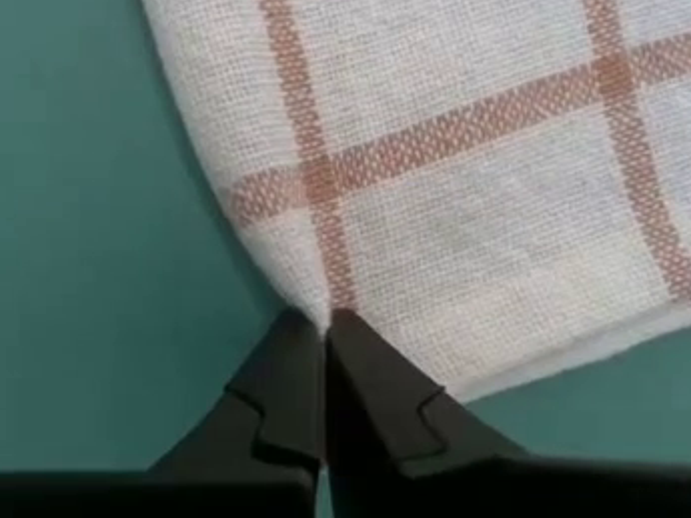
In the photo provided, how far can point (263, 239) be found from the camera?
108 mm

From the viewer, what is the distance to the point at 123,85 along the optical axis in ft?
0.33

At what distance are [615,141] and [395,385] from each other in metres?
0.07

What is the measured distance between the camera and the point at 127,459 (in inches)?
4.28

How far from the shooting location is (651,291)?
0.411 ft

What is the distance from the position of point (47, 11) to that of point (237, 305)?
0.06 metres

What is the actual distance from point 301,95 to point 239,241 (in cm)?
2.7

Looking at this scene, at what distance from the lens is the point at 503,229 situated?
11.9 cm

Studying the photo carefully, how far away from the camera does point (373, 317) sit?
0.11 m

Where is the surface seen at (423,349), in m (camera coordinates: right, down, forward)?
(0.013, 0.015, 0.116)

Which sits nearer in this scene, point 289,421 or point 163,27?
point 289,421

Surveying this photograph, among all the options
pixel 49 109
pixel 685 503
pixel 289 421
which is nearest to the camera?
pixel 685 503

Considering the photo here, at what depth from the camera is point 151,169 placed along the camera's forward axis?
10.4cm

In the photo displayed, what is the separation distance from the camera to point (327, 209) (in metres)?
0.11

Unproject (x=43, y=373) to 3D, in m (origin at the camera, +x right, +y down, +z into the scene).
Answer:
(-0.051, 0.019, 0.104)

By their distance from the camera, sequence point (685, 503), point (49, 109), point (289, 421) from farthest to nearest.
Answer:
point (49, 109) > point (289, 421) > point (685, 503)

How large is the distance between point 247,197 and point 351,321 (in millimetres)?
27

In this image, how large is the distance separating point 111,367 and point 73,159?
3.6 cm

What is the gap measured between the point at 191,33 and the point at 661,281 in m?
0.09

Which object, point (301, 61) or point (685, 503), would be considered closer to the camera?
point (685, 503)

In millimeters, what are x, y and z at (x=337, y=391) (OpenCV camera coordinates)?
(-1, 17, 85)

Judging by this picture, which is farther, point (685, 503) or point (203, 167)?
point (203, 167)

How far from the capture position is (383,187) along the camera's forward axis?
11.3 cm
